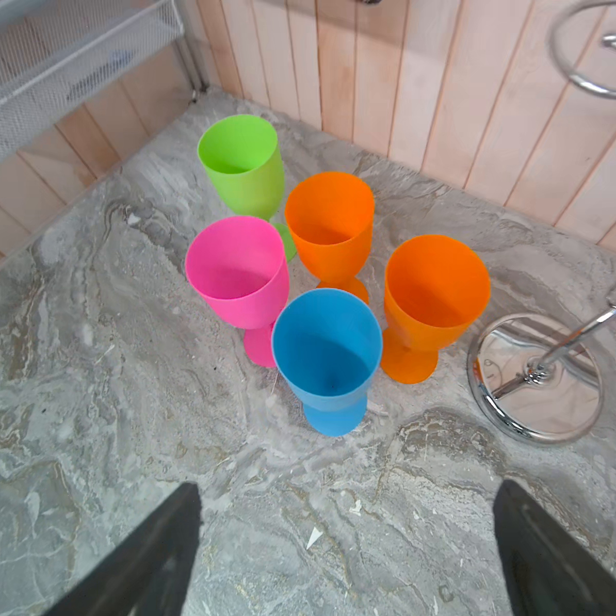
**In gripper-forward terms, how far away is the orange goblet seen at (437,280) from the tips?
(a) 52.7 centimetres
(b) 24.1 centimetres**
(b)

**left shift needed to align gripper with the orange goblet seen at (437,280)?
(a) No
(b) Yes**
(a)

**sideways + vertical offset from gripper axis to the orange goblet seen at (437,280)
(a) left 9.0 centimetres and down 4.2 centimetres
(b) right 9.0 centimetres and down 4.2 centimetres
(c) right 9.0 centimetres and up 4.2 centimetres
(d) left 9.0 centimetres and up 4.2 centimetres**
(b)

